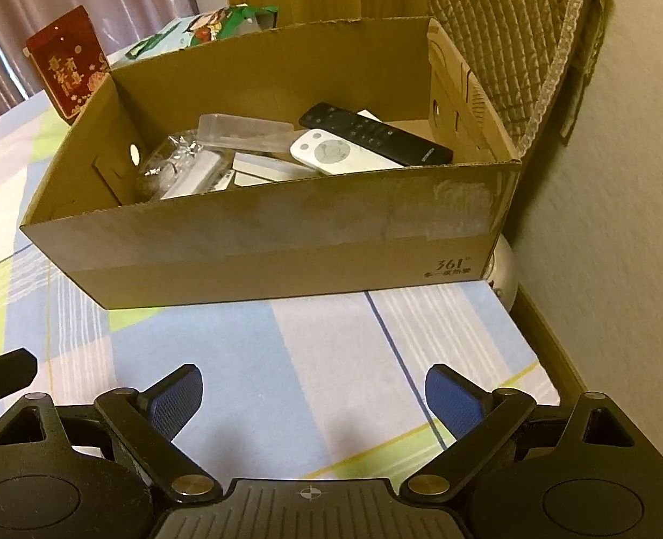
(1) Find how much deeper the dark red gift box near (70, 62) is than the white remote near (338, 154) in this image. (Unit: centimeters) A rough figure will do.
Solution: approx. 10 cm
